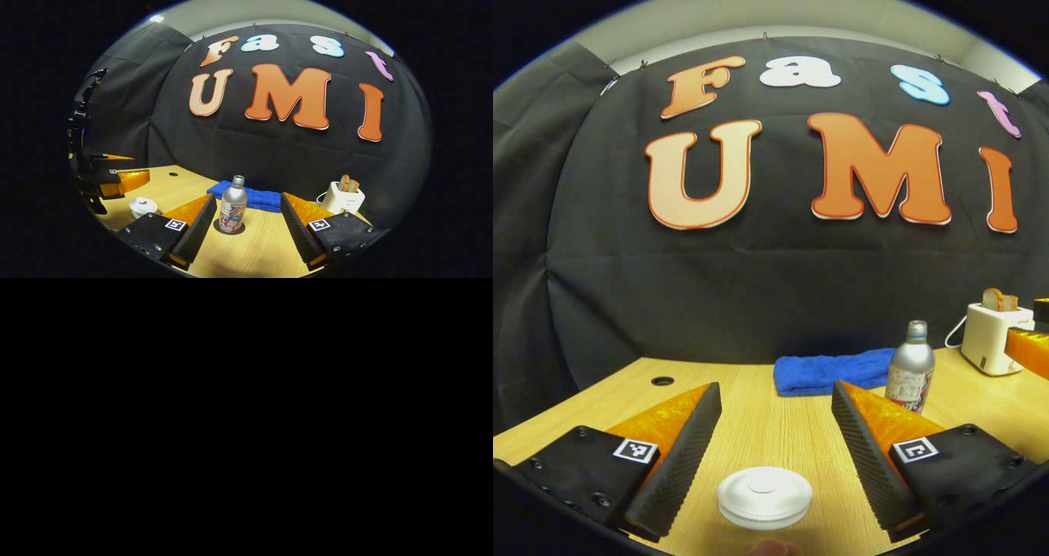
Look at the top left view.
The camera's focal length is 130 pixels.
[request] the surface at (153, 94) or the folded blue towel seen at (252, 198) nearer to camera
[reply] folded blue towel seen at (252, 198)
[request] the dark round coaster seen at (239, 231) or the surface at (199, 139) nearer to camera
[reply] dark round coaster seen at (239, 231)
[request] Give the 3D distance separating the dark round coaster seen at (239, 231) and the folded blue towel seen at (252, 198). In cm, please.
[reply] 16.8
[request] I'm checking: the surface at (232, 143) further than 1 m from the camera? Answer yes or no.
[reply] no
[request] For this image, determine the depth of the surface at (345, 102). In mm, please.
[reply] 350
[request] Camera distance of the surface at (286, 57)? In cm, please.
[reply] 42.9
